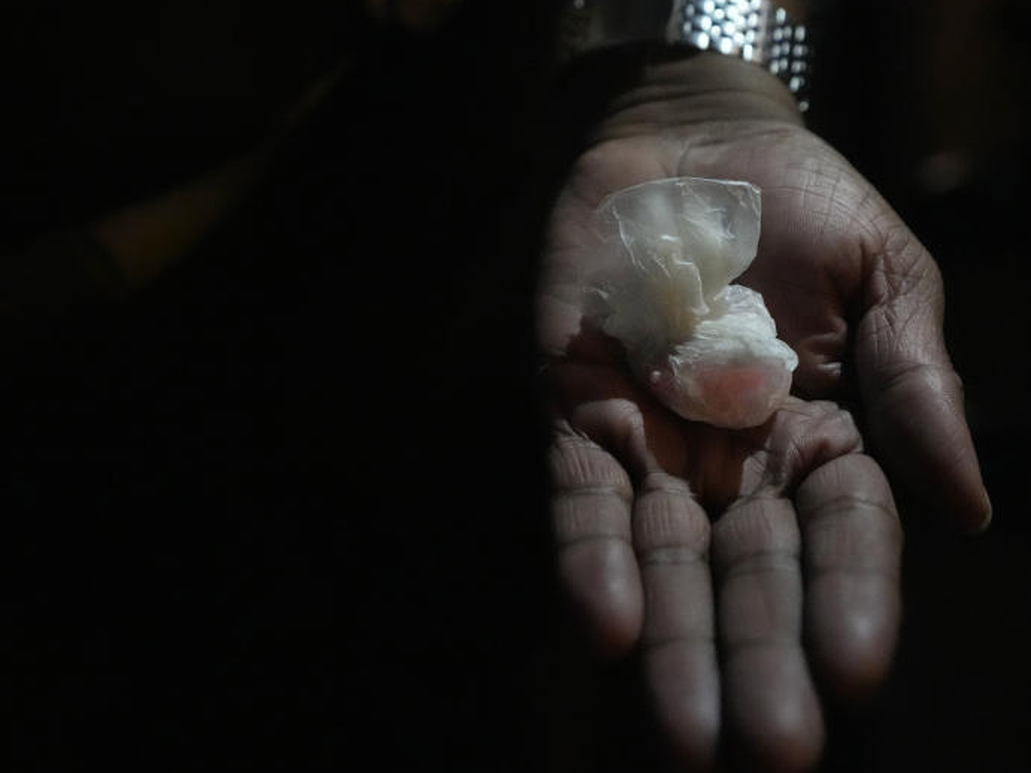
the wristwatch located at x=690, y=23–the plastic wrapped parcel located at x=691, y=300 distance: 4 in
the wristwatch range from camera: 17 in
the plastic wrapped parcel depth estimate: 14 in
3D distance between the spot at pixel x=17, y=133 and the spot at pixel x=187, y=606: 6 in
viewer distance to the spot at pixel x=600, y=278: 15 in
